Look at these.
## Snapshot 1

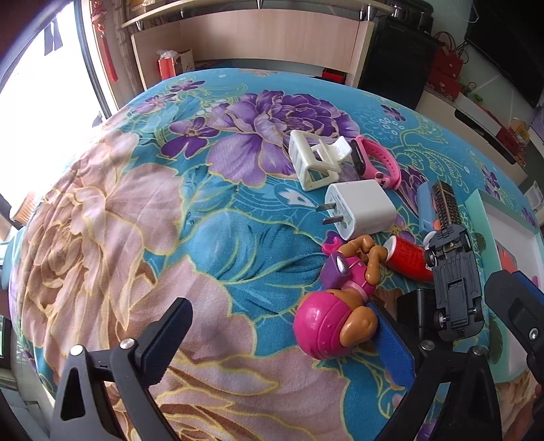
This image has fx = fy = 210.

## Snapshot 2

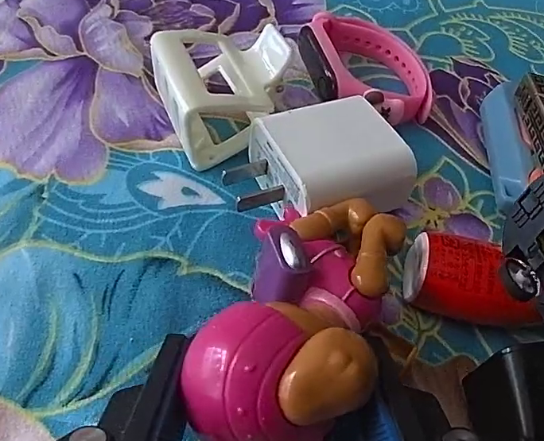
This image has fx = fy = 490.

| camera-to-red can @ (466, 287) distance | 13.4cm |
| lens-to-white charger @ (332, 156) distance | 14.8cm |
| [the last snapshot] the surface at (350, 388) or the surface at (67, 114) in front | The surface at (350, 388) |
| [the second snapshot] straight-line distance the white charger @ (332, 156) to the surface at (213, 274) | 5.1cm |
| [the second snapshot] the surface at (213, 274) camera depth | 14.8cm |
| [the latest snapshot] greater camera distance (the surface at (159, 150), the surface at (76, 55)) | The surface at (76, 55) |
